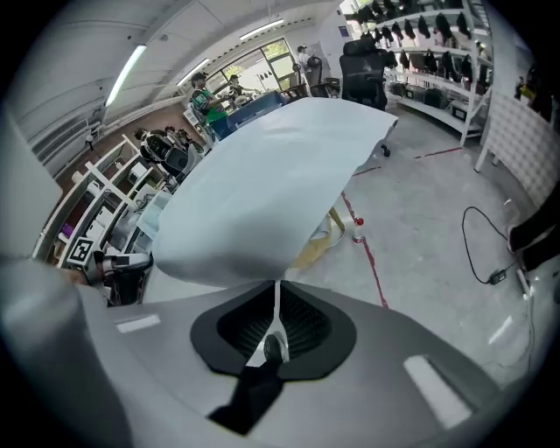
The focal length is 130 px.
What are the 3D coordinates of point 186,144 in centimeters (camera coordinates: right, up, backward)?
(-242.5, 197.9, -279.6)

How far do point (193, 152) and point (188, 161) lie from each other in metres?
0.28

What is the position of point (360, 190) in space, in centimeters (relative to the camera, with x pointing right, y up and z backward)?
(64.5, 23.0, -92.5)

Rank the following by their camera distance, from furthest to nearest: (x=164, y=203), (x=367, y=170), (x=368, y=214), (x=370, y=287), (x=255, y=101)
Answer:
1. (x=255, y=101)
2. (x=164, y=203)
3. (x=367, y=170)
4. (x=368, y=214)
5. (x=370, y=287)

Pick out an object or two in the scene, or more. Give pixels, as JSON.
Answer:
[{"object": "sheet", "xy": [262, 175]}]

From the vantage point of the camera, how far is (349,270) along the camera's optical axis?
663mm

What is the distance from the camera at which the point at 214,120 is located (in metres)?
1.58

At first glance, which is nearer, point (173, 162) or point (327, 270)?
point (327, 270)

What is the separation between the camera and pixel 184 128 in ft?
12.27

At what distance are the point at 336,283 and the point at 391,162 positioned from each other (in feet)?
3.81

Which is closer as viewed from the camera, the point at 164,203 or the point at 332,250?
the point at 332,250

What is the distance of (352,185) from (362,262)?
639 mm

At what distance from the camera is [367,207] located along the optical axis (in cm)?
82.4

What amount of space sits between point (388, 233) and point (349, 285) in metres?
0.40

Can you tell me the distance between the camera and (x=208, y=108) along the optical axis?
143.1 centimetres

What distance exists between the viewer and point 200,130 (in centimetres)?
432.3

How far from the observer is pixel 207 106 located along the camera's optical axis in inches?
55.38

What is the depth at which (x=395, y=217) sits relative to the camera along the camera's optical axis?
2.275ft
